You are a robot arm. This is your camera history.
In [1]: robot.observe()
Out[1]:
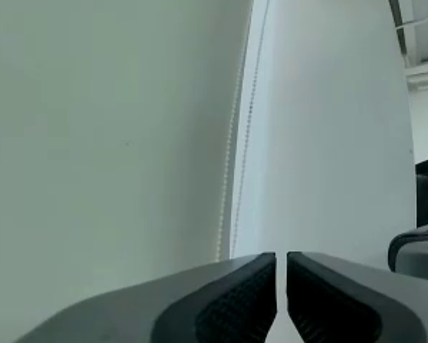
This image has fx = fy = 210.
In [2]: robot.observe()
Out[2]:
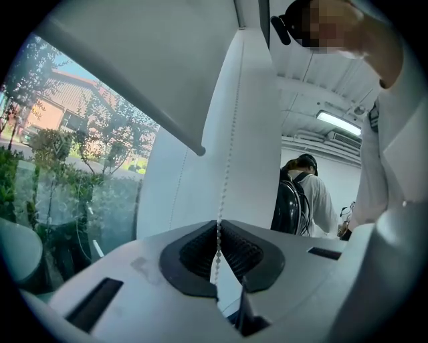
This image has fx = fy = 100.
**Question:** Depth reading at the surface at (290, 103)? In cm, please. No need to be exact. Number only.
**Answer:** 136

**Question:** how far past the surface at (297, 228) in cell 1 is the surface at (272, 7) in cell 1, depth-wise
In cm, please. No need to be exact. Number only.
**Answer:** 6

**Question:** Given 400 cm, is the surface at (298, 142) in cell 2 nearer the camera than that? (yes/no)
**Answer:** Yes

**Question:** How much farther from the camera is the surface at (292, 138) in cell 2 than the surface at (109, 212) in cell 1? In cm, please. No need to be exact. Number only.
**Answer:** 167

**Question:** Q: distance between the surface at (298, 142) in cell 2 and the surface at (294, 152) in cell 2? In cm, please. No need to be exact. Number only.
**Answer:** 40

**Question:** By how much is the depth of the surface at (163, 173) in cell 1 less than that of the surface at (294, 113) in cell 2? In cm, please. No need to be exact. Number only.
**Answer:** 132

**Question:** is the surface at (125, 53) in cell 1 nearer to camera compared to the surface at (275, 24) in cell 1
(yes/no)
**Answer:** Yes

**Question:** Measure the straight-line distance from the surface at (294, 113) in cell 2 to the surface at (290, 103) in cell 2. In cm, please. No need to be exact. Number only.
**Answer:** 27

